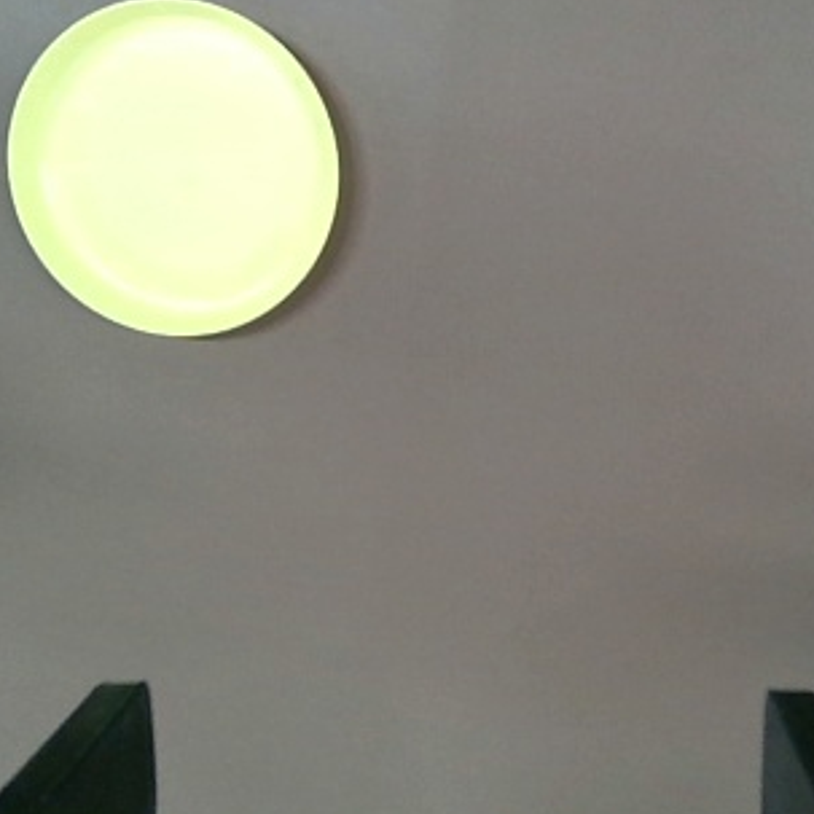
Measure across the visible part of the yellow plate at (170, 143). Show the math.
Real size ≈ 18.5 cm
Edge pixels: (9, 166), (337, 166)
Size in the image = 337 - 9 = 328 px
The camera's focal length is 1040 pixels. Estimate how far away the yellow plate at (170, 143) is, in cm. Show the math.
Distance = focal length * real size / size in the image = 1040 * 18.5 / 328 = 58.7 cm
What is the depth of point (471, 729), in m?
0.639
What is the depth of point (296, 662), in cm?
63.7
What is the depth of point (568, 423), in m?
0.605
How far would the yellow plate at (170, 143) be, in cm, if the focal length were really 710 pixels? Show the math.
Distance = focal length * real size / size in the image = 710 * 18.5 / 328 = 40.0 cm
